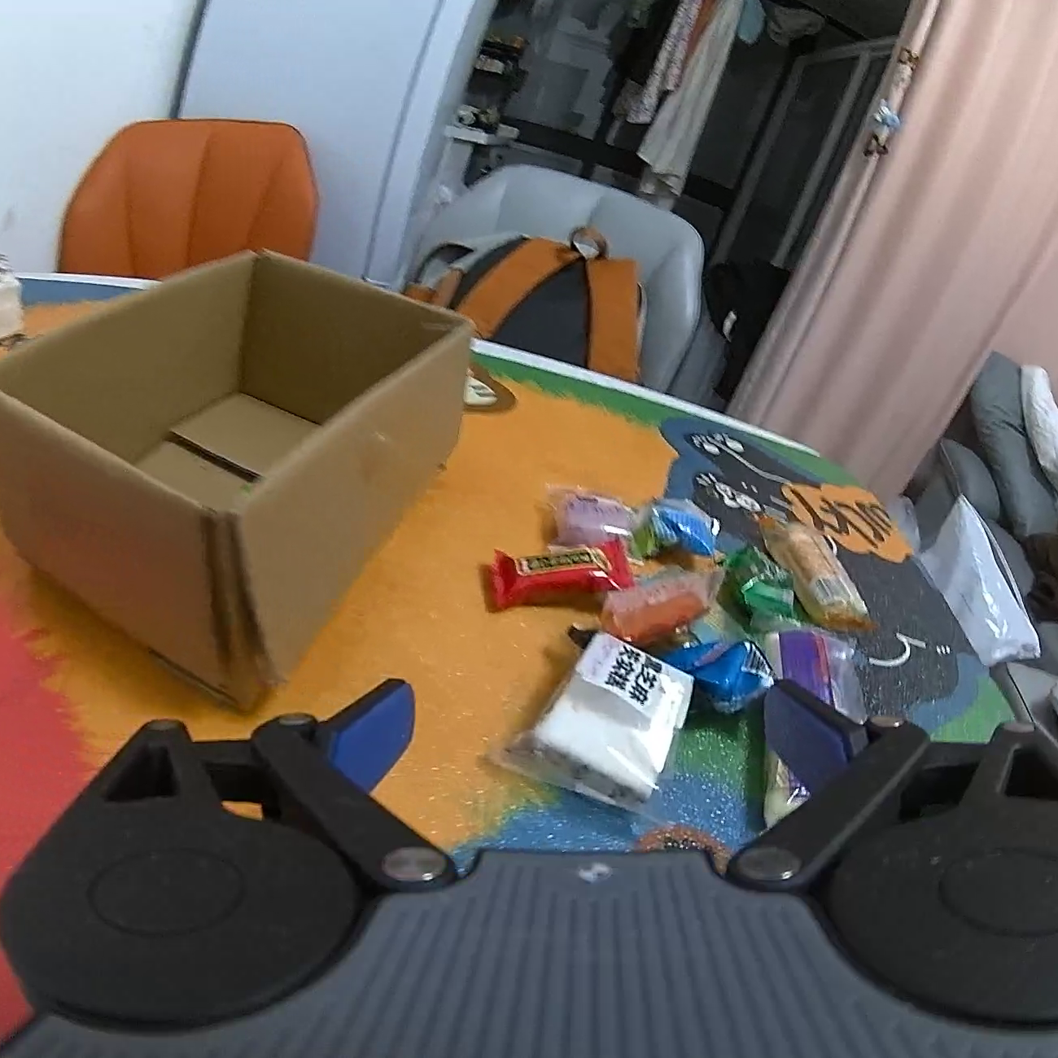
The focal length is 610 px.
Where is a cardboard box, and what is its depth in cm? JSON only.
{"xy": [202, 453], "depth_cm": 28.8}
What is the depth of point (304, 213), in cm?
83.6
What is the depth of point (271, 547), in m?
0.165
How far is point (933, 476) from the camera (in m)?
1.984
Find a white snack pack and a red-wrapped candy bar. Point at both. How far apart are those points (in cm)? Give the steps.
White snack pack: at (605, 736), depth ≈ 22.6 cm
Red-wrapped candy bar: at (537, 578), depth ≈ 29.5 cm
Offset across the image ≈ 6.6 cm
Depth offset = 29.5 − 22.6 = 6.9 cm
Straight-line distance = √(offset across the image² + depth offset²) = √(6.6² + 6.9²) = 9.5 cm
